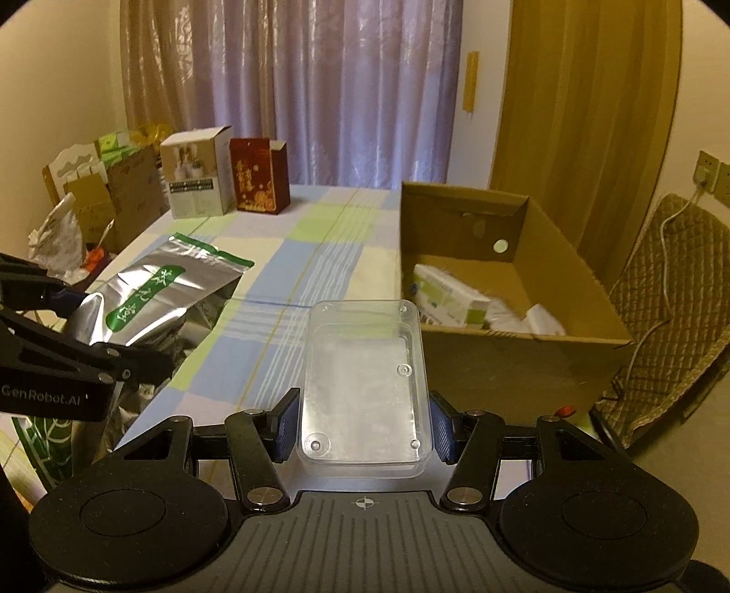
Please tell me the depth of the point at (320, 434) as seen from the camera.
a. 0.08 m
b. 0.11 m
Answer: b
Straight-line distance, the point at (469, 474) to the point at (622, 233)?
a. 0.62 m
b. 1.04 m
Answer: b
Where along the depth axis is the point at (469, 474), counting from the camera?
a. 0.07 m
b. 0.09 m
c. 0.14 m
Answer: a
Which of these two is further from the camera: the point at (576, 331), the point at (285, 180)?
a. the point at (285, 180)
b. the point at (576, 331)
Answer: a
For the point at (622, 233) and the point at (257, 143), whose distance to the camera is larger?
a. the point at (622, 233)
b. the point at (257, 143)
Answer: a
